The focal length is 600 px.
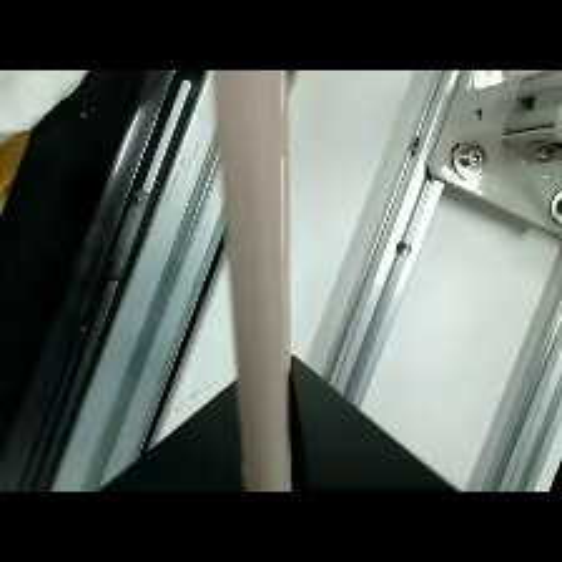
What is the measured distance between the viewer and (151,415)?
309 mm

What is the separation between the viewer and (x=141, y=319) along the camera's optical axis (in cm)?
30.3

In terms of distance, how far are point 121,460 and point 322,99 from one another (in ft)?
0.697

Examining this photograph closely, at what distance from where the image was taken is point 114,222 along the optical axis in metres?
0.296

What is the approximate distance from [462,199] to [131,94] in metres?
0.185

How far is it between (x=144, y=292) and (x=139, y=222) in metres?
0.035

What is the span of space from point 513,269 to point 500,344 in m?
0.045

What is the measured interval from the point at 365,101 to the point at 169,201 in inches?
4.54

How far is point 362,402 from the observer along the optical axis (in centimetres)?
32.6

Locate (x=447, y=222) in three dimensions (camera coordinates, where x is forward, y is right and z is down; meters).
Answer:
(0.335, 0.103, -0.038)

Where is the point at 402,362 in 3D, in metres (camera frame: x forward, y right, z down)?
(0.338, 0.079, 0.040)

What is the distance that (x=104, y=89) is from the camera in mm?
288

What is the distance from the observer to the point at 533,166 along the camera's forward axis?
0.322 metres

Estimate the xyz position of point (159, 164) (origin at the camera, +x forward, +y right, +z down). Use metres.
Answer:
(0.298, -0.051, -0.062)

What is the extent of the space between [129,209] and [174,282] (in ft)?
0.139

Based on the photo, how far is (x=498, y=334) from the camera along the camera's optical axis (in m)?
0.352

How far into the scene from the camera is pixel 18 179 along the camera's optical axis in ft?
0.928

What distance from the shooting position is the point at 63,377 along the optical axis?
29.8cm
